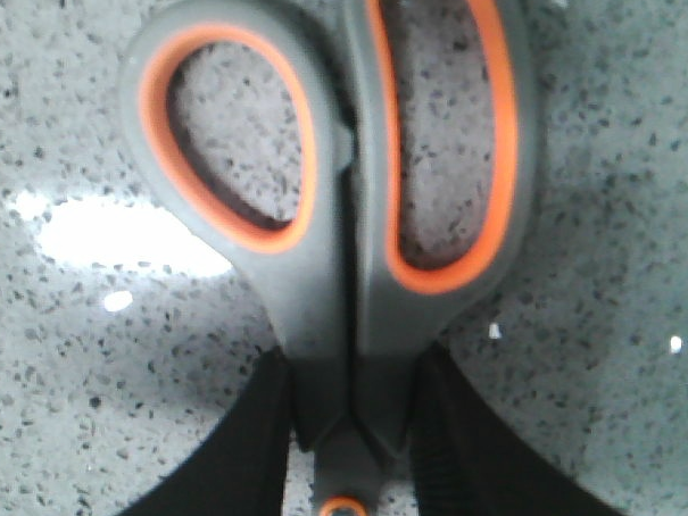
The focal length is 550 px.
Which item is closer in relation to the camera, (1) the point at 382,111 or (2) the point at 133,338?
(1) the point at 382,111

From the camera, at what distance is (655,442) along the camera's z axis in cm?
13.1

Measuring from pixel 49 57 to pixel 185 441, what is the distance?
0.287ft

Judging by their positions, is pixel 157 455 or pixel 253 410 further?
pixel 157 455

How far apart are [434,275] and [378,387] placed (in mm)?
26

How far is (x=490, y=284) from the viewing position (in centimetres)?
11.2

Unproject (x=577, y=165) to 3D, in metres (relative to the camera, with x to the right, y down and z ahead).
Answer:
(0.049, -0.019, 0.116)

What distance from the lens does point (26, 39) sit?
111 millimetres

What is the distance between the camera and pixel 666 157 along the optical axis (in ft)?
0.378

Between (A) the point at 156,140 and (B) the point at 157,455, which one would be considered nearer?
(A) the point at 156,140

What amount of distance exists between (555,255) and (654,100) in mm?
37

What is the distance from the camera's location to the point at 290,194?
4.62 inches

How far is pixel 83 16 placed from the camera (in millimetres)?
110

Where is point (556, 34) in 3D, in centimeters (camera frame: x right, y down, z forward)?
(4.2, -4.4, 11.0)

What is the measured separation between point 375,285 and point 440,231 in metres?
0.020

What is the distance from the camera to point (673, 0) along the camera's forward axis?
10.8 centimetres

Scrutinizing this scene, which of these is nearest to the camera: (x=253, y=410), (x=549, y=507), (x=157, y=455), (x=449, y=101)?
(x=549, y=507)

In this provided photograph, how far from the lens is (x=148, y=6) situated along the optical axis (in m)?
0.109

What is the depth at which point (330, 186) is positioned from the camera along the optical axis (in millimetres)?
107

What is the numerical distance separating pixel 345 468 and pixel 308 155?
2.62 inches

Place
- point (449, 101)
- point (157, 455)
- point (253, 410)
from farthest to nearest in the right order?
1. point (157, 455)
2. point (449, 101)
3. point (253, 410)

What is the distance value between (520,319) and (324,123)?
6.1cm

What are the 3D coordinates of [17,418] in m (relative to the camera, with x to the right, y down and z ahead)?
(-0.074, 0.036, 0.130)
